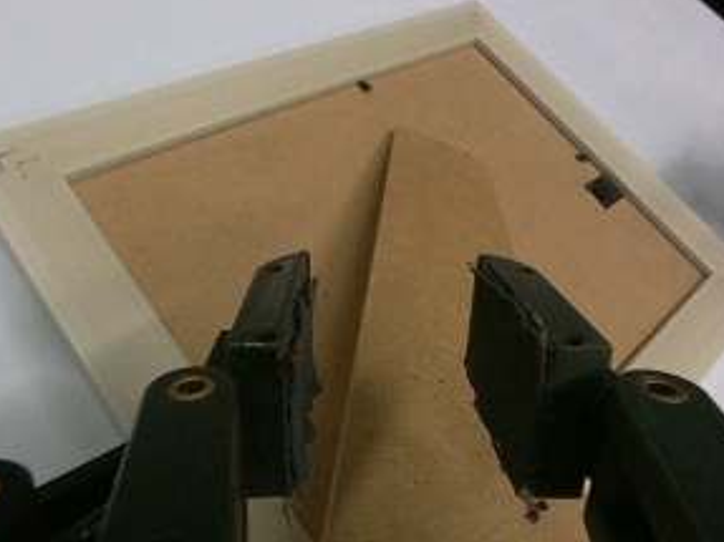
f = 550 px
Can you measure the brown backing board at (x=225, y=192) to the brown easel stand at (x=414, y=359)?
9.7 cm.
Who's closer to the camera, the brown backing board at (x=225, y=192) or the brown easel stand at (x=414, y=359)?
The brown easel stand.
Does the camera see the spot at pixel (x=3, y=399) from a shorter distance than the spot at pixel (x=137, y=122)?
Yep.
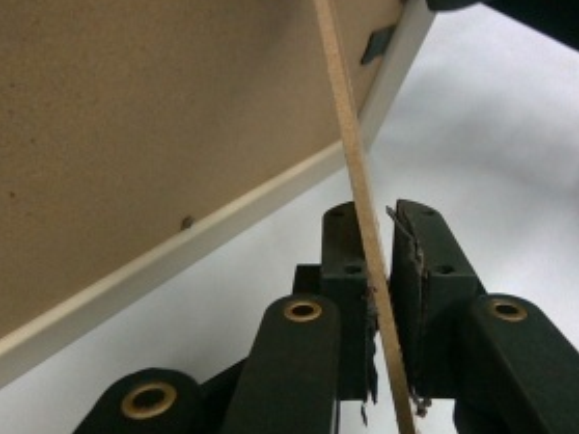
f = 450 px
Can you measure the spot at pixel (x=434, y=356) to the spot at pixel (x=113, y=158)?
10.3 cm.
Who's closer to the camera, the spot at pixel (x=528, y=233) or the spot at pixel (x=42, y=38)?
The spot at pixel (x=42, y=38).
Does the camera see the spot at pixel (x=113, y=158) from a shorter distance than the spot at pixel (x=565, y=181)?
Yep.
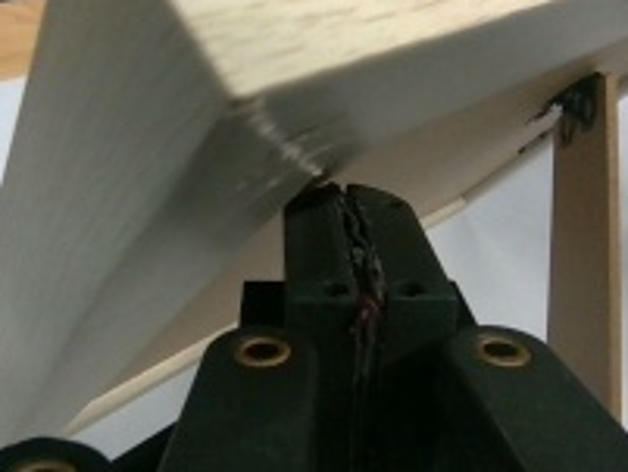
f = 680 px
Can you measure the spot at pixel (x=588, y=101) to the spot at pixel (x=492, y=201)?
16.8 cm.
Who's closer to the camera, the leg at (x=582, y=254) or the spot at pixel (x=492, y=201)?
The leg at (x=582, y=254).
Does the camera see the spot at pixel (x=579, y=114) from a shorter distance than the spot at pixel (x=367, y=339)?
Nope.
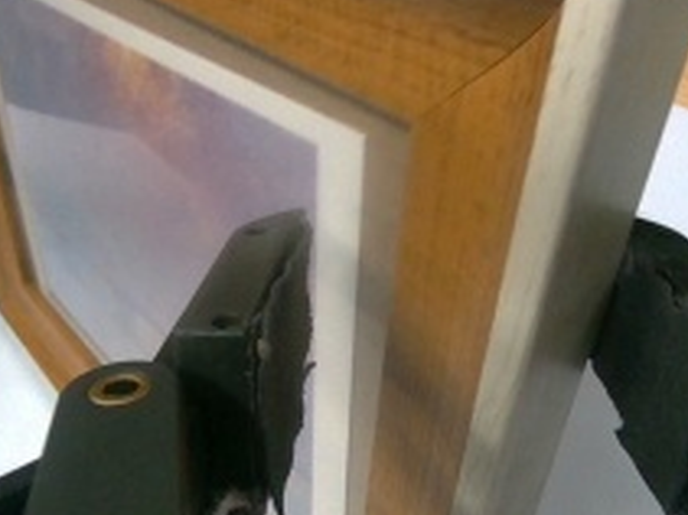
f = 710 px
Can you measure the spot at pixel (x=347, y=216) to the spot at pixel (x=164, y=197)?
7.1 cm.
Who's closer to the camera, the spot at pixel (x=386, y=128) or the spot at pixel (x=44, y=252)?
The spot at pixel (x=386, y=128).
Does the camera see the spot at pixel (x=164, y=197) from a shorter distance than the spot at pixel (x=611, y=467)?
Yep.
